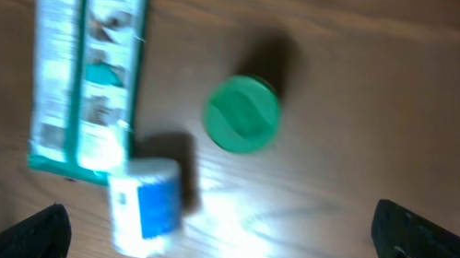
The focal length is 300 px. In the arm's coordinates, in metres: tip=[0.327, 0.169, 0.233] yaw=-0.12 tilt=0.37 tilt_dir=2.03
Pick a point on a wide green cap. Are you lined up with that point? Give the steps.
Wide green cap: at (241, 111)
Spot straight below the gripper: (256, 139)
Error right in the image ~ -0.013 m
Error up in the image ~ 0.025 m
Image right, in the arm's axes = (cos(yaw), sin(yaw)) = (cos(-0.12), sin(-0.12)) = (0.993, -0.120)
Image up, in the arm's axes = (-sin(yaw), cos(yaw)) = (0.120, 0.993)
Move = error right * image right + error up * image up = -0.013 * (0.993, -0.120) + 0.025 * (0.120, 0.993) = (-0.010, 0.026) m
Goal = tip + move = (0.327, 0.169) + (-0.010, 0.026) = (0.317, 0.195) m
Distance to move = sqrt((-0.010)**2 + 0.026**2) = 0.028 m
Lined up (within 0.02 m)? 0.028 >= 0.02, so no
